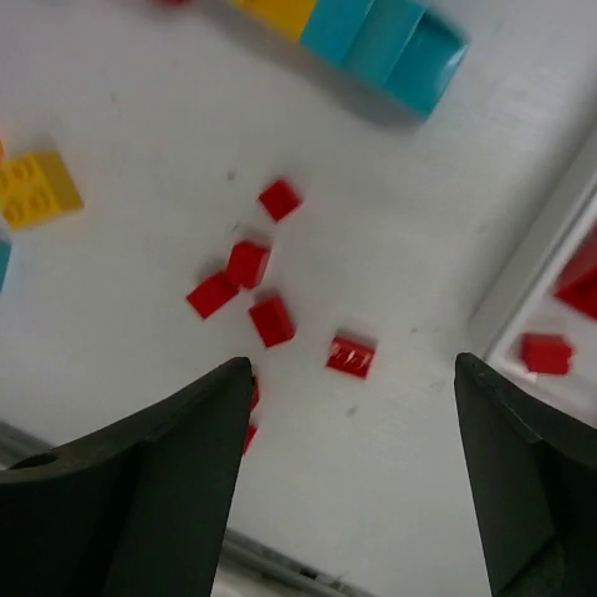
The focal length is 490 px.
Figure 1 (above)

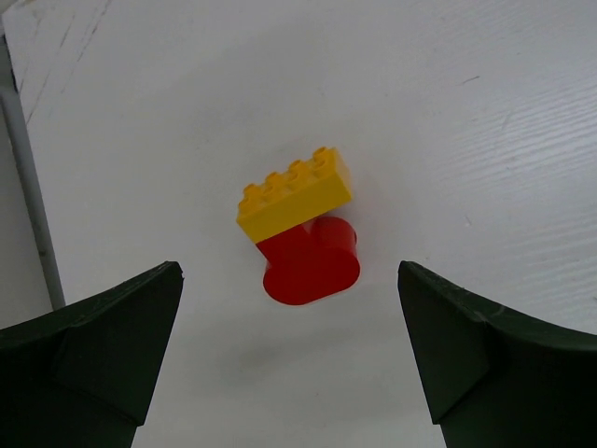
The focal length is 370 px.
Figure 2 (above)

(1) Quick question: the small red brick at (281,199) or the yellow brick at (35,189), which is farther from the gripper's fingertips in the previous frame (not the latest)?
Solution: The yellow brick.
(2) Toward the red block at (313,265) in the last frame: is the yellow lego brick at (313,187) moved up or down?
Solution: Down.
